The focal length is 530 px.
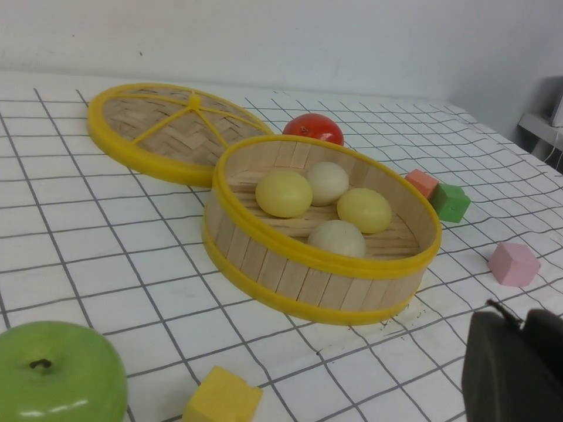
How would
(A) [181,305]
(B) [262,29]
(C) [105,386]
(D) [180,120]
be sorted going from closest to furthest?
(C) [105,386]
(A) [181,305]
(D) [180,120]
(B) [262,29]

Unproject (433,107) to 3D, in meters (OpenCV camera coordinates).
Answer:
(0.301, -0.206, 1.043)

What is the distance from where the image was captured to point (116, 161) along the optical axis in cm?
53.9

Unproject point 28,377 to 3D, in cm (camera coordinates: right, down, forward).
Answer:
(-11.6, 7.7, 24.9)

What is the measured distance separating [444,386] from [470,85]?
0.845 metres

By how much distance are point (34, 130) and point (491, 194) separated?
601mm

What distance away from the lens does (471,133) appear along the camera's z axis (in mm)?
984

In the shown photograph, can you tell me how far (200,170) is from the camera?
1.775 feet

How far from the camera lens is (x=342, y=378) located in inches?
15.29

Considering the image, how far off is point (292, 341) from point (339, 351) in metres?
0.038

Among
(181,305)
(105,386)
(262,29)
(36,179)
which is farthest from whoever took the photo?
(262,29)

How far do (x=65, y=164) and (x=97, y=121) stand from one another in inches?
2.70

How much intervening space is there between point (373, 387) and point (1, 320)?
10.17 inches

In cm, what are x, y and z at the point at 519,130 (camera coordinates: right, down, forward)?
(59.7, -20.3, 130.8)

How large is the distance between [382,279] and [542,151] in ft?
3.512

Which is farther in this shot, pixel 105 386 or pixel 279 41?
pixel 279 41

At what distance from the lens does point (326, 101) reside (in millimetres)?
883

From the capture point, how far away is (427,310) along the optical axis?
1.621 ft

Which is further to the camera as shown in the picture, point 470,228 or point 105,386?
point 470,228

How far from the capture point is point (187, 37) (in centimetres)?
72.9

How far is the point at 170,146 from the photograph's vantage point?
1.809ft

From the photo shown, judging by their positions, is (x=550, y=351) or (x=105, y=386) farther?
(x=105, y=386)

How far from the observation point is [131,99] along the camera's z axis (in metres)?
0.612
